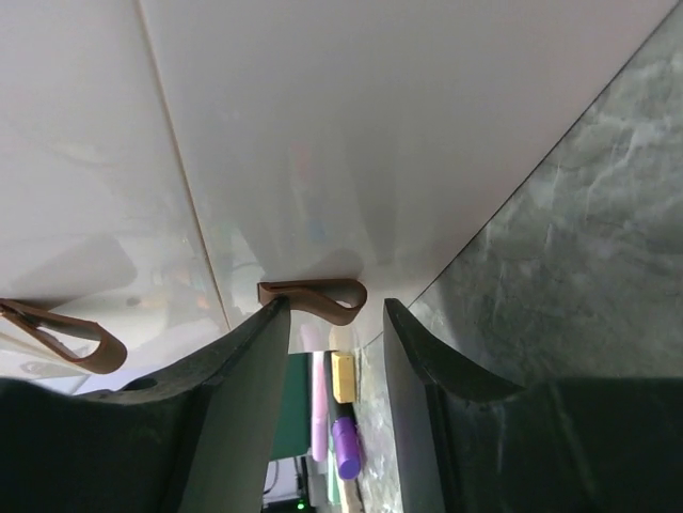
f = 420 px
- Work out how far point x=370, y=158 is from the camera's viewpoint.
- Approximately 0.084 m.
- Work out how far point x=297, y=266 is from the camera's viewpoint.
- Approximately 0.127 m.
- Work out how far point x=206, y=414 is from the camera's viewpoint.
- Approximately 0.066 m.
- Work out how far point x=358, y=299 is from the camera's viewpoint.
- Approximately 0.146 m.
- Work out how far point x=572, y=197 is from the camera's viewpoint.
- Approximately 0.083 m.
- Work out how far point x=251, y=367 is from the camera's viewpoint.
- Approximately 0.094 m.
